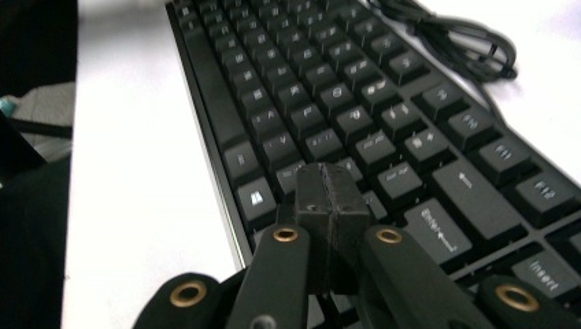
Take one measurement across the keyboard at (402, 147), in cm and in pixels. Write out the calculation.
Actual size: about 17.3 cm
Endpoints: (198, 114), (561, 174)
Size in pixels = sqrt((561 - 198)^2 + (174 - 114)^2) = 368 px
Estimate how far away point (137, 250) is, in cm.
15.2
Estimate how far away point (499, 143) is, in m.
0.12
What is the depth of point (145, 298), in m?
0.14
